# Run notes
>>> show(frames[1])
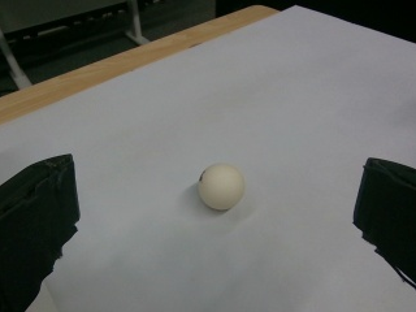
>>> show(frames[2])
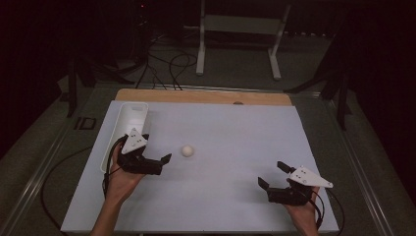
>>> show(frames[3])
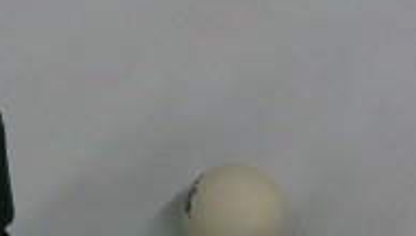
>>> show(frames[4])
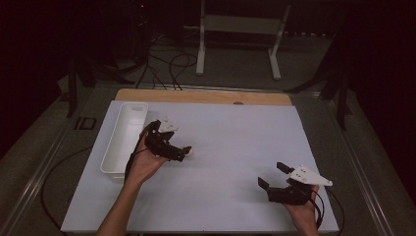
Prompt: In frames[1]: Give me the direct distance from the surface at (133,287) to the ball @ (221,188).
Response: around 10.0 centimeters

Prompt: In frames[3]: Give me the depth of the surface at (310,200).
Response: around 20.9 centimeters

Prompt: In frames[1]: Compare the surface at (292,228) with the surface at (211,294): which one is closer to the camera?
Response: the surface at (211,294)

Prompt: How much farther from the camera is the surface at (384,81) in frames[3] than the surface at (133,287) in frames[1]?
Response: 4.1 centimeters

